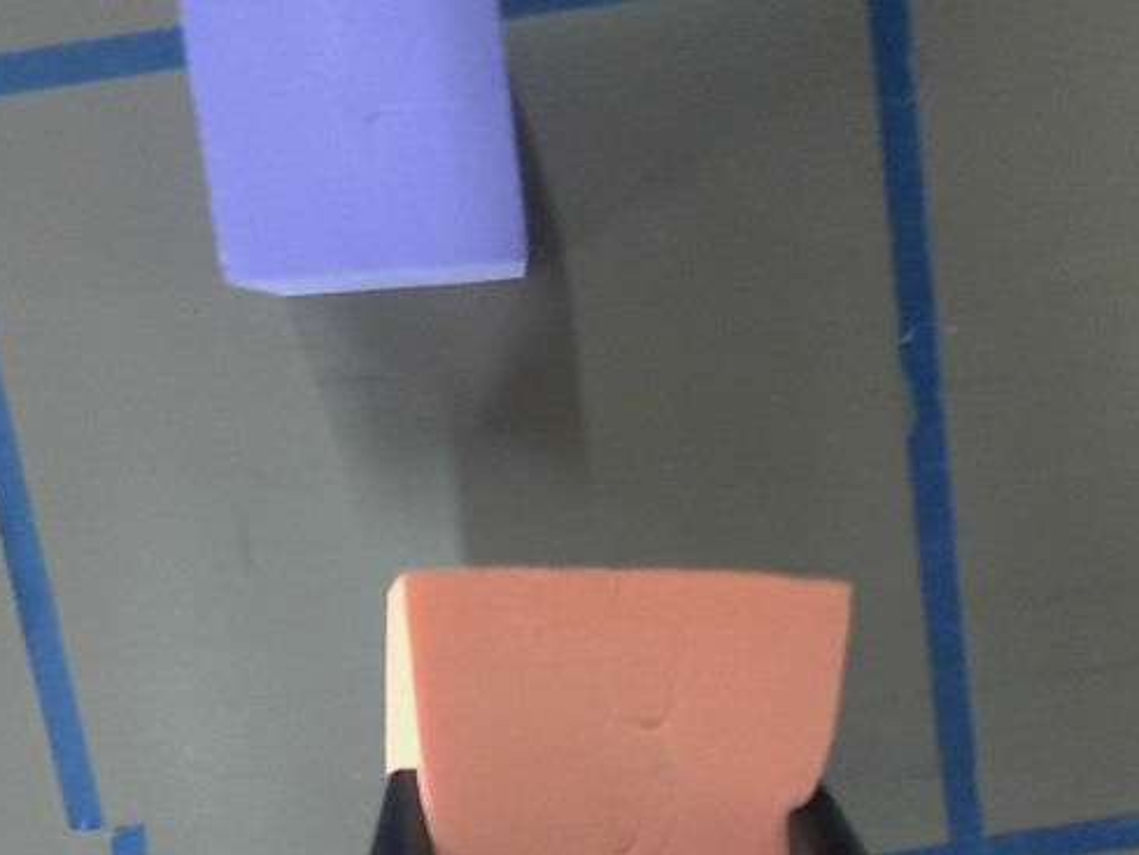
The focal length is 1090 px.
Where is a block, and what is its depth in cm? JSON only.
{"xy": [357, 126], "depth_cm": 21.1}
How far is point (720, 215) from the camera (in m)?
0.27
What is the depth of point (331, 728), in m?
0.30
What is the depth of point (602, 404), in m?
0.28
